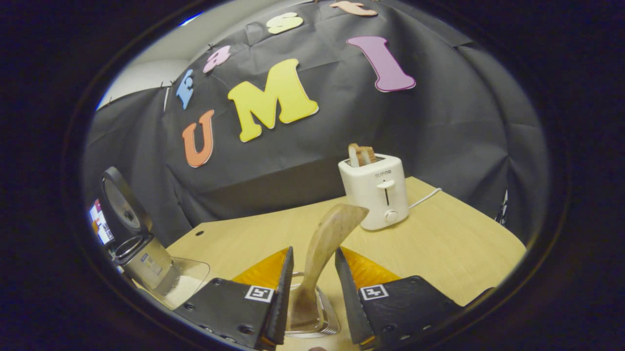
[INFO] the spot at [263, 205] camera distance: 71.1cm.
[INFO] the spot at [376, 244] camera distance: 29.3cm.
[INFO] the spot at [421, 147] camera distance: 45.7cm.
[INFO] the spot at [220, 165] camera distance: 67.6cm.
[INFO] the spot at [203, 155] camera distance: 69.1cm.
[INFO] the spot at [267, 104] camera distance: 52.0cm.
